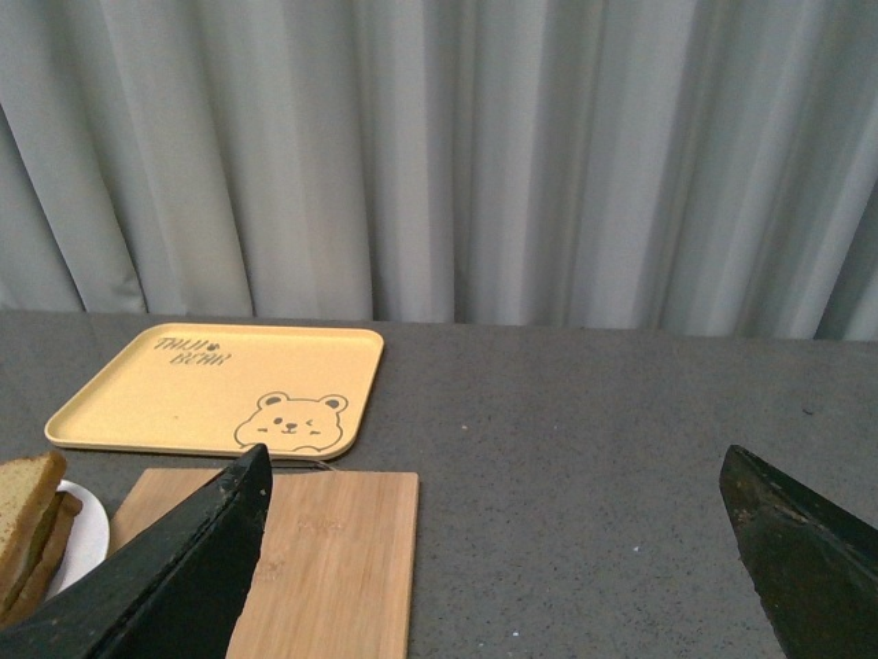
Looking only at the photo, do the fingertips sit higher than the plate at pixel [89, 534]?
Yes.
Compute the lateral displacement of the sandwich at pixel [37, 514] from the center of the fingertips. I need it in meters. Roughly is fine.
About 0.28 meters left, I think.
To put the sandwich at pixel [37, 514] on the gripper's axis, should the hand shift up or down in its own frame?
Move the gripper down.
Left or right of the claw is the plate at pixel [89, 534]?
Left, that's it.
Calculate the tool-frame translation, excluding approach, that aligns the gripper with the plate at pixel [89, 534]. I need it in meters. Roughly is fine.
It's 0.27 meters left and 0.26 meters down.
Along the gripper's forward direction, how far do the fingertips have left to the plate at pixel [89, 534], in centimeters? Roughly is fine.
Roughly 20 centimeters ahead of the tips.
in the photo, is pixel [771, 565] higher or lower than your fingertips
In the photo, pixel [771, 565] appears lower than the fingertips.
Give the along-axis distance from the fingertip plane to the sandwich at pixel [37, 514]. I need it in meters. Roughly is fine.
0.18 meters or so.
